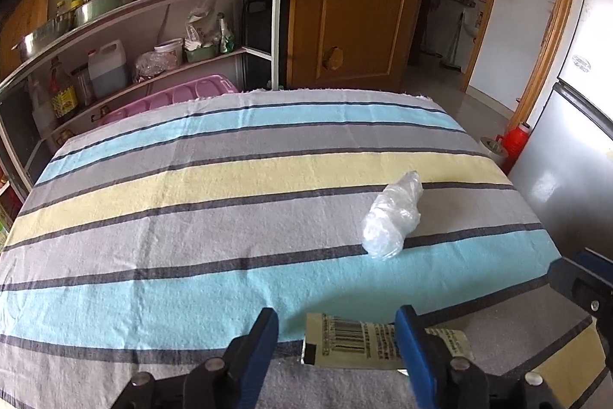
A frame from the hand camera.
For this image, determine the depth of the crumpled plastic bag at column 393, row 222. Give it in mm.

Around 143 mm.

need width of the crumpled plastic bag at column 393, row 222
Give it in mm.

Around 29 mm.

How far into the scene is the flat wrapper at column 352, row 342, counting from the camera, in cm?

Around 11.0 cm.

